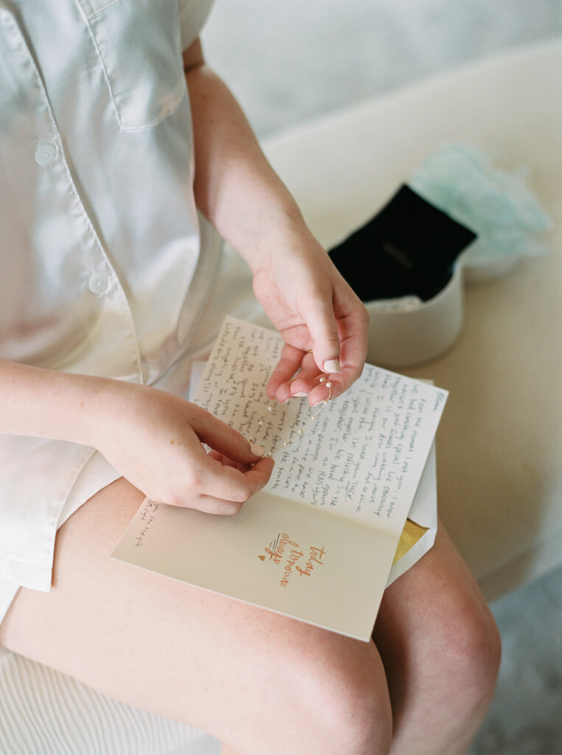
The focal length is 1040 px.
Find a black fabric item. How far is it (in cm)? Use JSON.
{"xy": [403, 250], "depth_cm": 95.5}
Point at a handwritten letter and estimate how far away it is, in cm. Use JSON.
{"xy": [340, 438], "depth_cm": 74.3}
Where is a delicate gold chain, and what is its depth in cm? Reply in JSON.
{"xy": [294, 431], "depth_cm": 74.6}
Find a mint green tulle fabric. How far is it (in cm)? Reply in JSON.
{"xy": [483, 200], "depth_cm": 100.4}
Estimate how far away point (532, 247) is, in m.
0.967
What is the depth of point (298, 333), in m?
0.761
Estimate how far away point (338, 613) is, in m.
0.645
